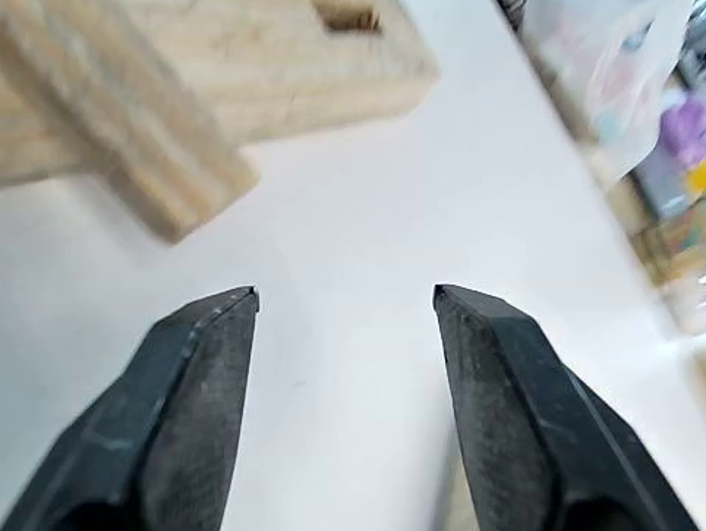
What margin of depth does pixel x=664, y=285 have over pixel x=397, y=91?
27.3 cm
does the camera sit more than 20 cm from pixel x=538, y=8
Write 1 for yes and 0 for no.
1
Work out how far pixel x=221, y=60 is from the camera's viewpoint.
12.2 cm
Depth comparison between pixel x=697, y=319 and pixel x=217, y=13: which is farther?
Pixel x=697, y=319
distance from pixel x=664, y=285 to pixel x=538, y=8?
30.0 cm
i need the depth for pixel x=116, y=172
9.4 cm
